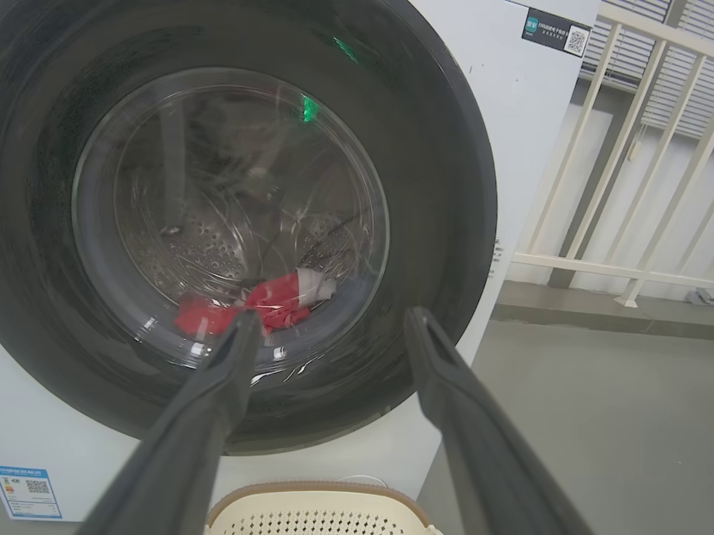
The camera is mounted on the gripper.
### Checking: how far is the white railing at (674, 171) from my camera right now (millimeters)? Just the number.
1572

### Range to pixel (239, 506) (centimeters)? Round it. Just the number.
44

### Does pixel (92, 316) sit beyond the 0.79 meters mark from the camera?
No

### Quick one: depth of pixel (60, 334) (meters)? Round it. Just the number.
0.32

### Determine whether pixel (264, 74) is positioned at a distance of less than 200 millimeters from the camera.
No

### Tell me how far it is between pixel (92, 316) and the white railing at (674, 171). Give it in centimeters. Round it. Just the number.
207

